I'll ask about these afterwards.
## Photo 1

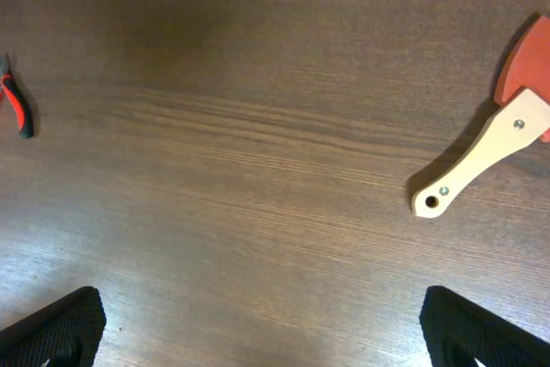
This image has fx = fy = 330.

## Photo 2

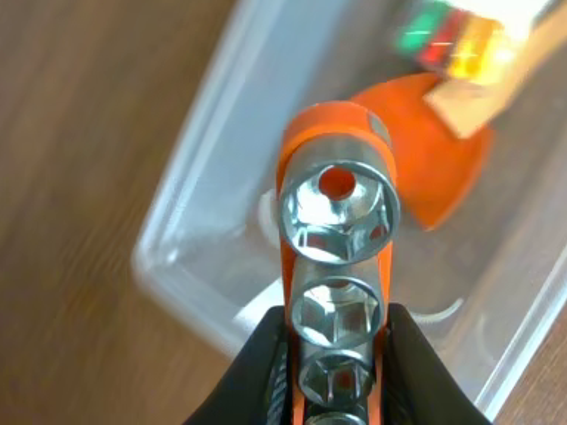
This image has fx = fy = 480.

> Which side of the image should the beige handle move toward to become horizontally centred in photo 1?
Left.
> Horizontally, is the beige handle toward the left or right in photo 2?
Right.
